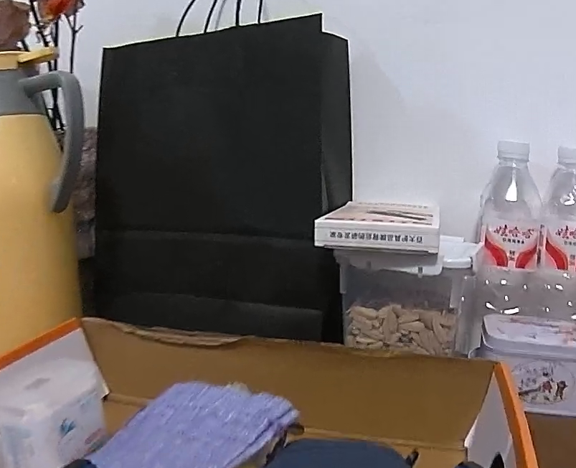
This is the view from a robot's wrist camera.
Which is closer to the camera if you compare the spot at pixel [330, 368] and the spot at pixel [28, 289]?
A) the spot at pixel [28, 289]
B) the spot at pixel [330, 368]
B
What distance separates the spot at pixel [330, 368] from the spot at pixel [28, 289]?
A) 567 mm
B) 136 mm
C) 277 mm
C
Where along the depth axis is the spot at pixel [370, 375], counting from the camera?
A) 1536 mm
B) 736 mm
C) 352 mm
C
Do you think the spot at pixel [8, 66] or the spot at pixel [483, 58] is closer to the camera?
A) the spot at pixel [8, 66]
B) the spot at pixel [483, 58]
A
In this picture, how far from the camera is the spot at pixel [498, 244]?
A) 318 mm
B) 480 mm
B
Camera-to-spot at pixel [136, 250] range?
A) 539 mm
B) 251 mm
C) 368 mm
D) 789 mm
A
